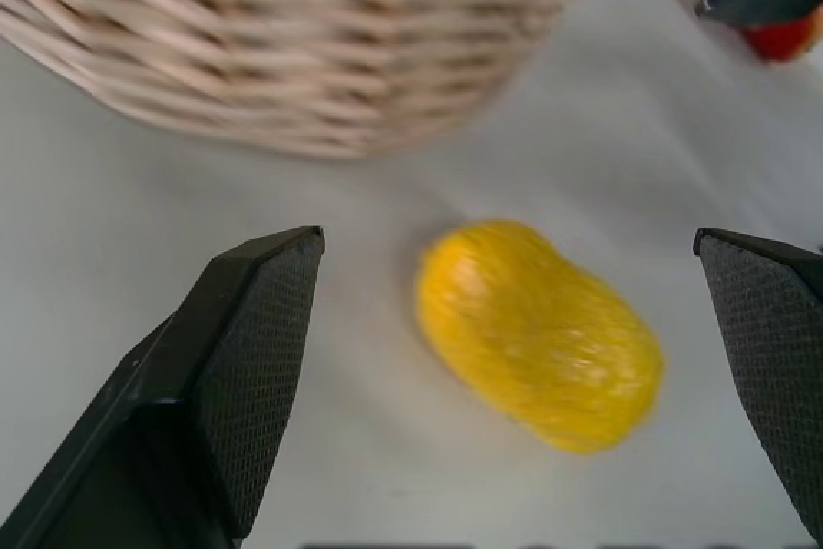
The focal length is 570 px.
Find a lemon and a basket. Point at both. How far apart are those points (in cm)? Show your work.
Lemon: at (531, 330), depth ≈ 14.6 cm
Basket: at (307, 7), depth ≈ 12.8 cm
Offset in the image plane ≈ 9.3 cm
Depth offset = 14.6 - 12.8 = 1.8 cm
Total distance = √(offset in the image plane² + depth offset²) = √(9.3² + 1.8²) = 9.5 cm
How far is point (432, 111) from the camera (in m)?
0.17
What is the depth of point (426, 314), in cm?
15.5
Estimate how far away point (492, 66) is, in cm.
17.1
